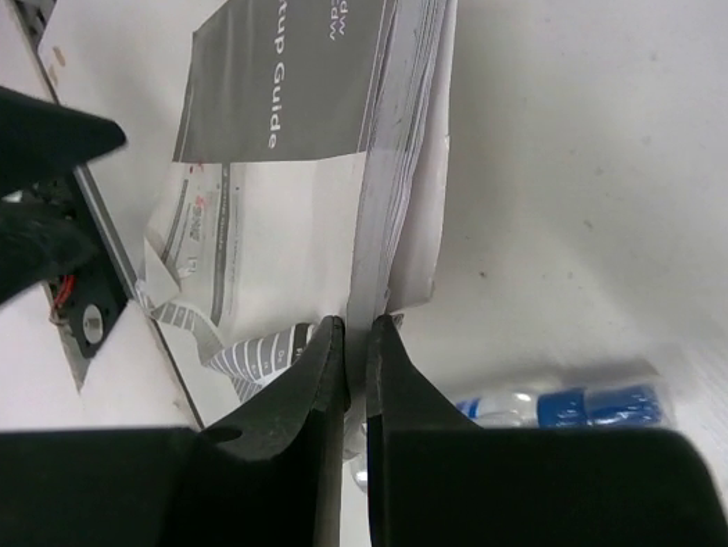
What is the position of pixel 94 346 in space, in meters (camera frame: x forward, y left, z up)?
(0.447, 0.216, -0.058)

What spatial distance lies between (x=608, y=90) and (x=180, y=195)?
233 millimetres

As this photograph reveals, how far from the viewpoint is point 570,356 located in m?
0.212

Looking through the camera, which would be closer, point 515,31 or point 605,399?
point 605,399

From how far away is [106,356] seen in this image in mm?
440

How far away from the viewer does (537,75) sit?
0.712 ft

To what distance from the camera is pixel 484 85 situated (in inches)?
9.12

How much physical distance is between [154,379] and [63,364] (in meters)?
0.149

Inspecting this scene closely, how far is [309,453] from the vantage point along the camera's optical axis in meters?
0.064

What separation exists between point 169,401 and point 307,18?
0.287m

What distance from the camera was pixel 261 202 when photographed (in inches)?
8.84

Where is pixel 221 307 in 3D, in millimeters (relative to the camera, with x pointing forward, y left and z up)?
(262, 67, -16)

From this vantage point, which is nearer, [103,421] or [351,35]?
[351,35]

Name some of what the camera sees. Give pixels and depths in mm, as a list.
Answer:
- booklet (297, 59): 194 mm

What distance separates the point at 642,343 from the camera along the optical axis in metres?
0.195

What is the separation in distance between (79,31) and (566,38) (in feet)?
1.408

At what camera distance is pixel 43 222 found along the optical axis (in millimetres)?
192

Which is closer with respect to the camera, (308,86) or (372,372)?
(372,372)
